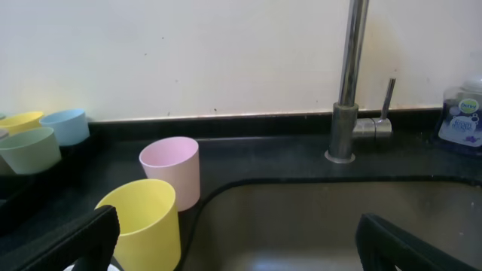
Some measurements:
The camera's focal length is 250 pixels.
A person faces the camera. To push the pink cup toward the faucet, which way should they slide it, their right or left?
left
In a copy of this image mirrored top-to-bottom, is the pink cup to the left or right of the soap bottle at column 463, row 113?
left
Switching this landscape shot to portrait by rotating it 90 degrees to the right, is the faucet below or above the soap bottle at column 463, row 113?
above
